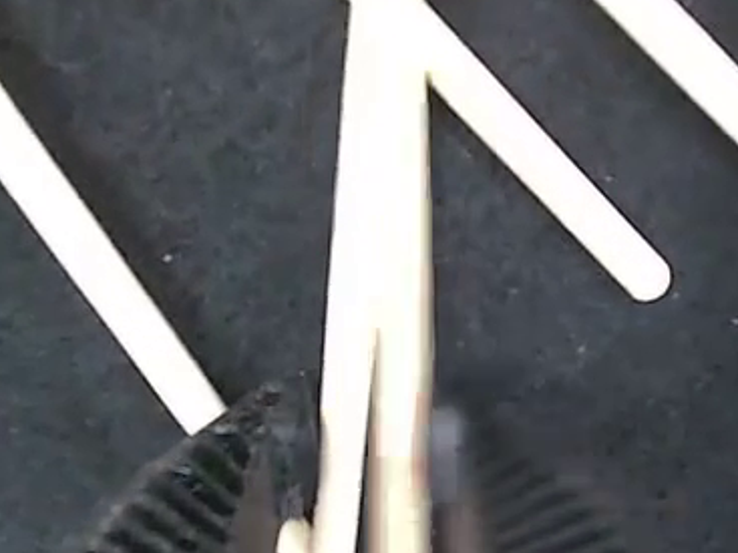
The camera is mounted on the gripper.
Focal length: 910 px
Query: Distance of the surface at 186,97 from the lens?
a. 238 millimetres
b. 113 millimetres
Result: b.
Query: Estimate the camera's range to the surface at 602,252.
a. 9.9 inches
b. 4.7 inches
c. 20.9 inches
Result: b.
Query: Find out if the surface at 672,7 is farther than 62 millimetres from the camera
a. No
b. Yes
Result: b.
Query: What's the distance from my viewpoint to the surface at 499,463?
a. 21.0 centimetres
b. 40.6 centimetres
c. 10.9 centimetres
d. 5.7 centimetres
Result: c.
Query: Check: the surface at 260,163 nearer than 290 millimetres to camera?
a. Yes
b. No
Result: a.
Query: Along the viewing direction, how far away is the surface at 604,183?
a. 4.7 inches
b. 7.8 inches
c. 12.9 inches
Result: a.
